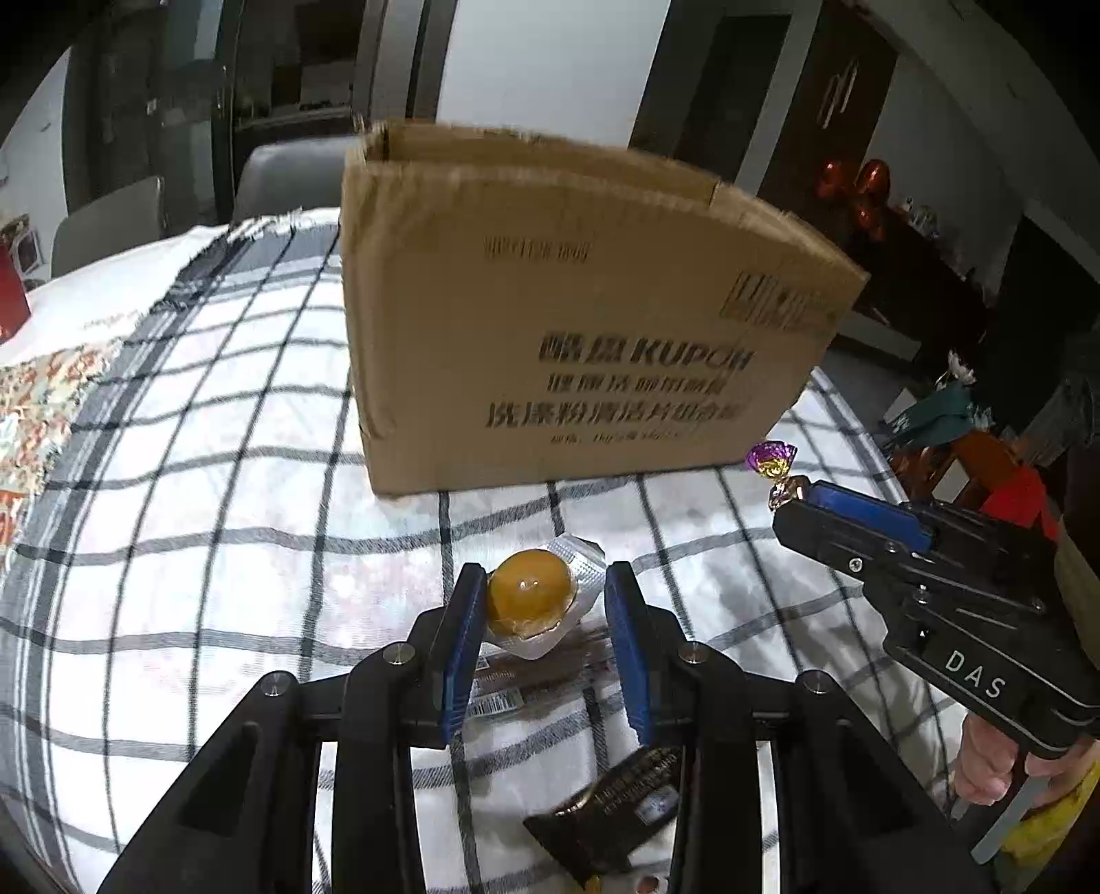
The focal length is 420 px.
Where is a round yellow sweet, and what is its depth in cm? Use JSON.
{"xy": [533, 584], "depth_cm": 11.2}
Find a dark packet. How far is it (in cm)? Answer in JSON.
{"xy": [593, 830], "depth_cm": 11.1}
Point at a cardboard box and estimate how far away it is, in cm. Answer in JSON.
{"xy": [559, 309], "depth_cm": 13.4}
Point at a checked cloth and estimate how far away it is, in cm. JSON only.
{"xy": [207, 538], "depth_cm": 15.8}
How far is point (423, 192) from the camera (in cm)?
9.1
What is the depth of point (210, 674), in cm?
12.1
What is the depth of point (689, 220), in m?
0.11
